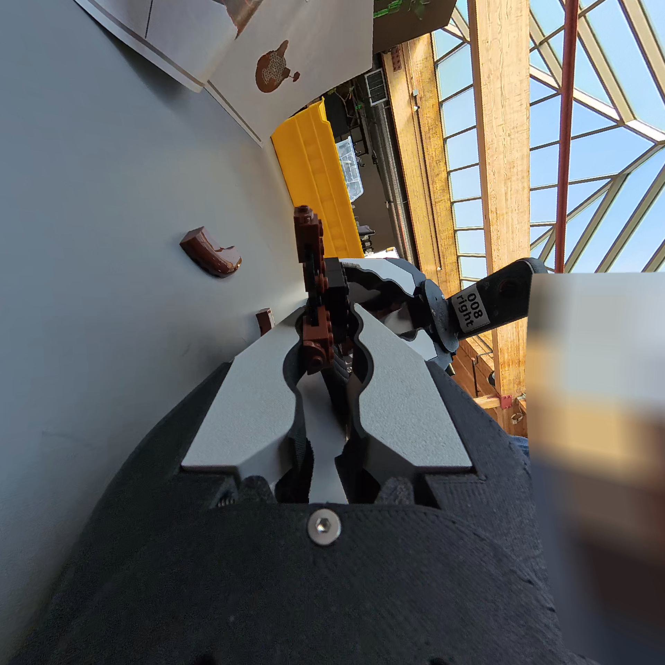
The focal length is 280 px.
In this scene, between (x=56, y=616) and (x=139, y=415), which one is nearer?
(x=56, y=616)

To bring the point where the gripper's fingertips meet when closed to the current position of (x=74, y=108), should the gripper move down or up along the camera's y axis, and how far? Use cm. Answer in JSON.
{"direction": "up", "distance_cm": 6.9}

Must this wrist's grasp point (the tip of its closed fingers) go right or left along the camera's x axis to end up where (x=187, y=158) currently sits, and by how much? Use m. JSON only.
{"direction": "left", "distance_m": 0.092}

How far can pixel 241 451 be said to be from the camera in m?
0.067

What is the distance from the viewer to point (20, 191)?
3.13 inches

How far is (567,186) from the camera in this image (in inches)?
156.50

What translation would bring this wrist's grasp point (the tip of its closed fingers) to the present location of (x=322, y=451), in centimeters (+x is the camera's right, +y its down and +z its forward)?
(-1.0, 14.0, 14.1)

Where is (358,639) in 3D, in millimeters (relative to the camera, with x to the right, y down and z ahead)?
(4, 43, 39)

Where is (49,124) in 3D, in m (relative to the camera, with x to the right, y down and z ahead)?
(-0.094, -0.069, 0.093)

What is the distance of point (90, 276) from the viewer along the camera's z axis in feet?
0.305

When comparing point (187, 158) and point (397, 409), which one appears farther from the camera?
point (187, 158)

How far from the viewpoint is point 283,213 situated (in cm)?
42.0

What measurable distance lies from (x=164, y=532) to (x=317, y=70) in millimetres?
435

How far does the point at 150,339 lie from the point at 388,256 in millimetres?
4445

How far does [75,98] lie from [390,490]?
0.171 metres

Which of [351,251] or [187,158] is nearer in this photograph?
[187,158]

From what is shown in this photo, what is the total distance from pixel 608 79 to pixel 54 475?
25.292ft

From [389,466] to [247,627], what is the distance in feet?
0.127

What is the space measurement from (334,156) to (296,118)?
8.3 cm

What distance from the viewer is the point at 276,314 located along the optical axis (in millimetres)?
270

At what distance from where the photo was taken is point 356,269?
0.190 meters

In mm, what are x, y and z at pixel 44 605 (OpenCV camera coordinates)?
(-64, 61, 62)

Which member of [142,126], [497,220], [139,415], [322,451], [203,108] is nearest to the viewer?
[139,415]

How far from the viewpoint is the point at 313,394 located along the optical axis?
317 millimetres

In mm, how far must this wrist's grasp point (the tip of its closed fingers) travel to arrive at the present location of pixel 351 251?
425

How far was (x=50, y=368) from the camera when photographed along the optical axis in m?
0.075

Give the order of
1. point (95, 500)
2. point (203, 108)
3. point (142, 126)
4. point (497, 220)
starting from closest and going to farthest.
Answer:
point (95, 500), point (142, 126), point (203, 108), point (497, 220)
